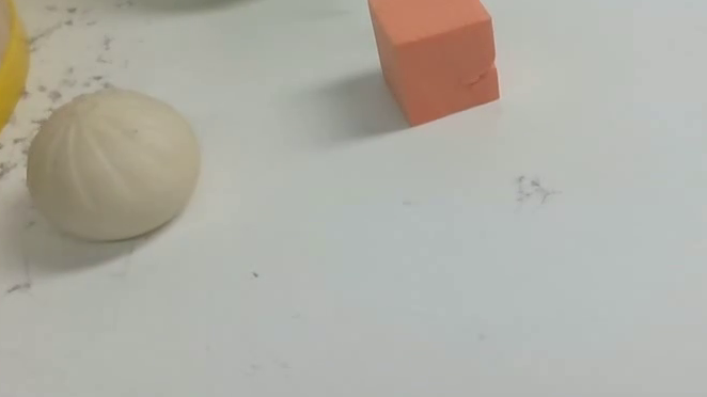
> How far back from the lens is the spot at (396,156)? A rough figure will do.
It's about 33 cm away.
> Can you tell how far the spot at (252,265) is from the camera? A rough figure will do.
Maybe 31 cm.
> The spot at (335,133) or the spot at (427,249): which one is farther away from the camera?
The spot at (335,133), it's more distant.
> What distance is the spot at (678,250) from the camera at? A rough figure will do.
I'd say 28 cm.
